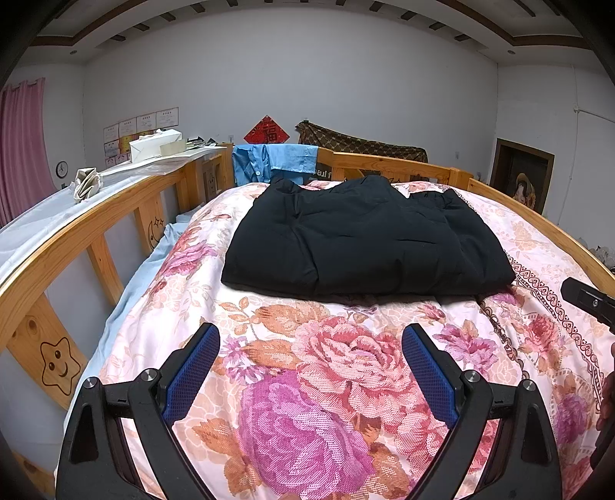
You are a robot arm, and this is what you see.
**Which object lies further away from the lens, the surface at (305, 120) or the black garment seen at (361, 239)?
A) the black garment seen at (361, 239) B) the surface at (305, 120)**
B

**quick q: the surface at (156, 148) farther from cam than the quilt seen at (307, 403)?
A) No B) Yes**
B

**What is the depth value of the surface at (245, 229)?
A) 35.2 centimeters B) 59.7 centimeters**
A

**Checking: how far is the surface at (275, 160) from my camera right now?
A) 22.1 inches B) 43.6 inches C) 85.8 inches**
B

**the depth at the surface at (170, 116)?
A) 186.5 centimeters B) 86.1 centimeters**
A

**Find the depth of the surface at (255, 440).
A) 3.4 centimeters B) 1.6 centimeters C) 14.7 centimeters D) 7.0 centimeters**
C

